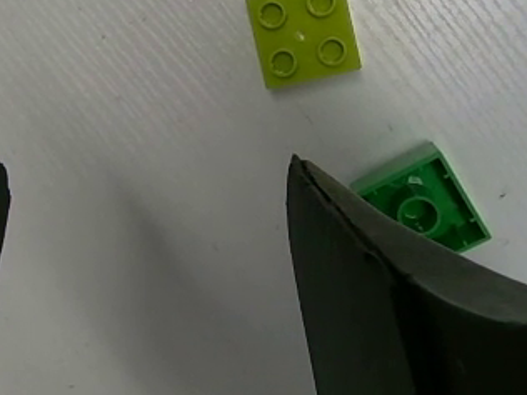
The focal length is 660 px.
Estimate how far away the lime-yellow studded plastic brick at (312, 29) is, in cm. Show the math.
Actual span ≈ 3.1 cm
Edge pixels: (255, 43), (351, 20)
Apparent span = √((351 − 255)² + (43 − 20)²) = 99 px
Depth = focal length × actual span / apparent span = 660 × 3.1 / 99 = 20.7 cm
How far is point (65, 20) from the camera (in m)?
0.250
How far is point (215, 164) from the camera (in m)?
0.243
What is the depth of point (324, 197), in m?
0.119
